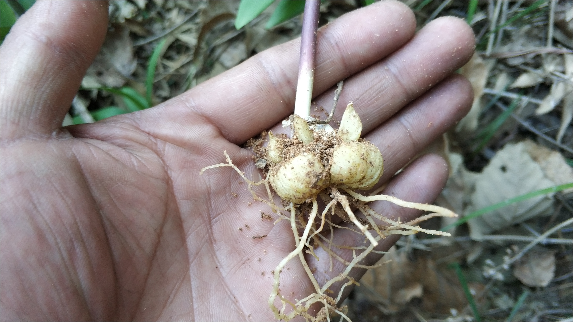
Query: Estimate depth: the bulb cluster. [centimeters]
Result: 14.4cm
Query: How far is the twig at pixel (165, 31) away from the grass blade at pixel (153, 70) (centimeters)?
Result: 4.0cm
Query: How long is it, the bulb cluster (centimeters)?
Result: 4.2cm
